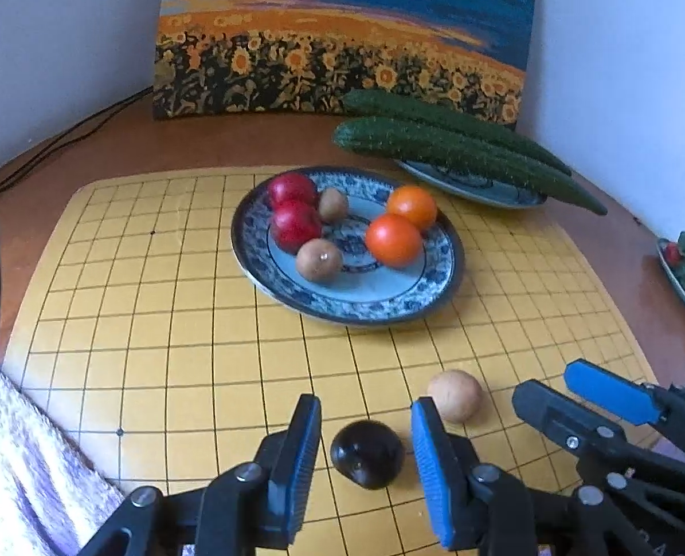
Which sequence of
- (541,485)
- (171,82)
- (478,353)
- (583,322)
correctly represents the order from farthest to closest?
(171,82) → (583,322) → (478,353) → (541,485)

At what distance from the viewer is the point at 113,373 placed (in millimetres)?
144

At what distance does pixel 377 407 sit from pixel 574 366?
0.107m

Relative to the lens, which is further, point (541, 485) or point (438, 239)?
point (438, 239)

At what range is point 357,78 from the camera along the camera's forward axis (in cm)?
37.7

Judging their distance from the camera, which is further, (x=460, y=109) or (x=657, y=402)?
(x=460, y=109)

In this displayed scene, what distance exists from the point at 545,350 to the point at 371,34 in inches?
15.30

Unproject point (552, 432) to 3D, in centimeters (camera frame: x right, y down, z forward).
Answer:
(8.1, 5.8, 10.8)

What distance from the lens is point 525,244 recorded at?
0.278 m

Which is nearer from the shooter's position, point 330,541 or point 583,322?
point 330,541

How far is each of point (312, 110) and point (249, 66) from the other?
94 millimetres

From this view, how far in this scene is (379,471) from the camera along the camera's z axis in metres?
0.117

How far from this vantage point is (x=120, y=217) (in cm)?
21.8

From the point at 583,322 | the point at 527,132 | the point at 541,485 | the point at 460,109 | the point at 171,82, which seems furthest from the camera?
the point at 527,132

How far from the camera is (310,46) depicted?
344 mm

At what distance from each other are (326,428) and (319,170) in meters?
0.191

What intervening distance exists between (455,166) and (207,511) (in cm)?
28.3

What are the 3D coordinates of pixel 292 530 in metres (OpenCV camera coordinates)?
(-0.013, 0.057, 0.064)

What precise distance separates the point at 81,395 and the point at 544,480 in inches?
9.55

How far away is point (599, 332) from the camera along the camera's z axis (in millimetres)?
222

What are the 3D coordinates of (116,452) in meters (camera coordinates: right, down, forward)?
(-0.103, 0.074, 0.119)

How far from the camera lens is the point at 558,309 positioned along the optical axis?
229mm

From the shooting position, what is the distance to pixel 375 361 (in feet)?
0.575
